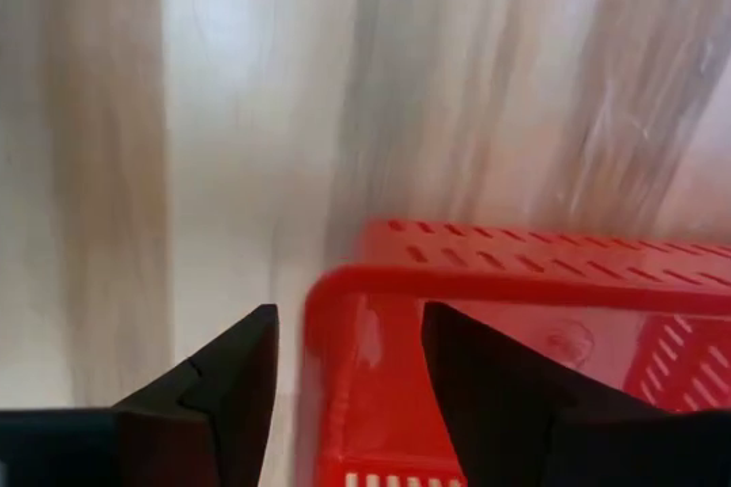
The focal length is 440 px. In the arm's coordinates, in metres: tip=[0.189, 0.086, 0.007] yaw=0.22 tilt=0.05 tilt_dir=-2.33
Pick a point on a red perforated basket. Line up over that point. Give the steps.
Red perforated basket: at (667, 328)
Going straight down, the gripper lands at: (346, 278)
Error right in the image ≈ 0.102 m
Error up in the image ≈ -0.018 m
Image right, in the arm's axes = (cos(yaw), sin(yaw)) = (cos(0.22), sin(0.22)) = (0.976, 0.218)
Image up, in the arm's axes = (-sin(yaw), cos(yaw)) = (-0.218, 0.976)
Move = error right · image right + error up · image up = 0.102 · (0.976, 0.218) + (-0.018) · (-0.218, 0.976) = (0.103, 0.005) m
Goal = tip + move = (0.189, 0.086) + (0.103, 0.005) = (0.292, 0.091) m
Length of the move = √(0.103² + 0.005²) = 0.103 m
Lined up to begin with (within 0.02 m)? 0.103 ≥ 0.02, so no
